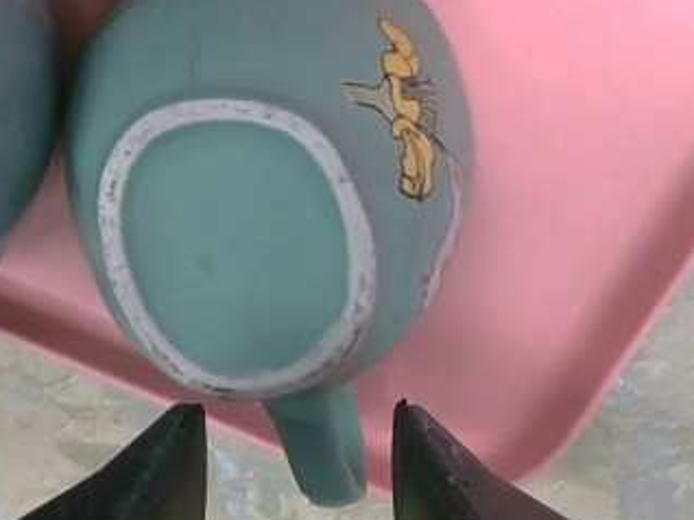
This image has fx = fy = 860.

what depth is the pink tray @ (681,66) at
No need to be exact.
7 inches.
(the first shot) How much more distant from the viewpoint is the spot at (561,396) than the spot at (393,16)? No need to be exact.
2 inches.
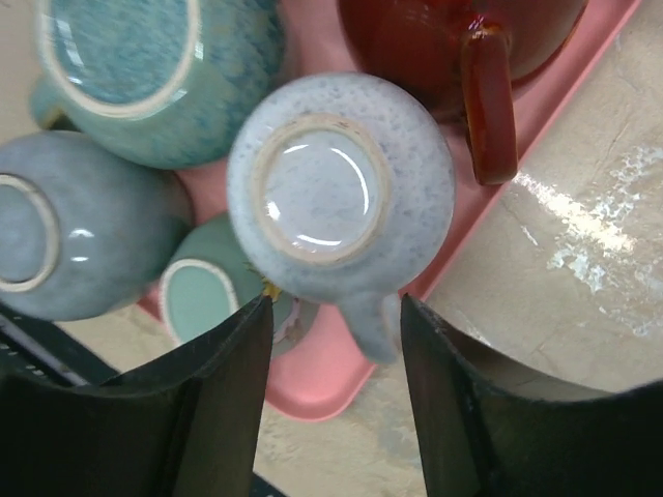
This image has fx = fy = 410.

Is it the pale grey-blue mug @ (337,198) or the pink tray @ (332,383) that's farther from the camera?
The pink tray.
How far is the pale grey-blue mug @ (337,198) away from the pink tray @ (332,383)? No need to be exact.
6 inches.
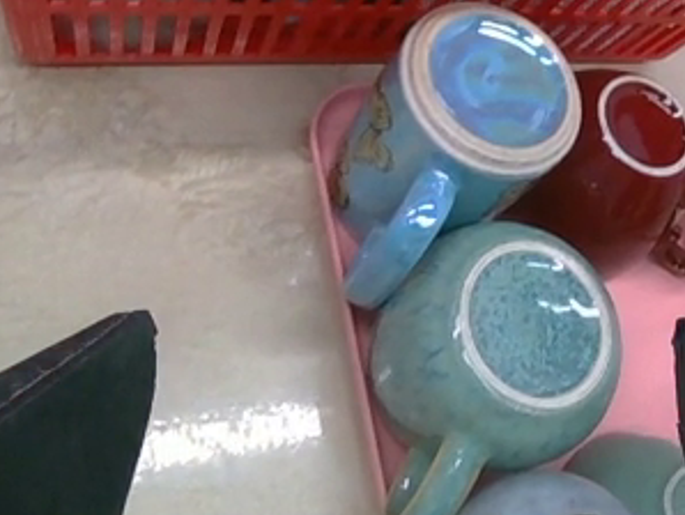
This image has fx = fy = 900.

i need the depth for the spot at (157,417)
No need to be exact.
16 inches.
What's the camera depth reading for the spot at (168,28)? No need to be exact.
16 inches.
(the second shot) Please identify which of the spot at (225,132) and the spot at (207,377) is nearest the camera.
The spot at (207,377).
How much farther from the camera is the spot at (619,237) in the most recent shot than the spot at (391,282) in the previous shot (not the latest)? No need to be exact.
11 inches.
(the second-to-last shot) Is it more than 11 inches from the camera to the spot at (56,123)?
No.
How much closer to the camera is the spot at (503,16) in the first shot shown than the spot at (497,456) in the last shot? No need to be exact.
7 inches.
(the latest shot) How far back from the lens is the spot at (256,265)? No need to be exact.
17 inches.
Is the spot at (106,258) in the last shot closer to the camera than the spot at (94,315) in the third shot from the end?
No.
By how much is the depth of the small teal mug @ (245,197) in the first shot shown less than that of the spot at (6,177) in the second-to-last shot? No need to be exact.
2 inches.
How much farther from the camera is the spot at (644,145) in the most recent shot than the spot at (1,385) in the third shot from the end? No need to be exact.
8 inches.
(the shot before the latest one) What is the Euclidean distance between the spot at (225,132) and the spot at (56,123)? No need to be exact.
4 inches.
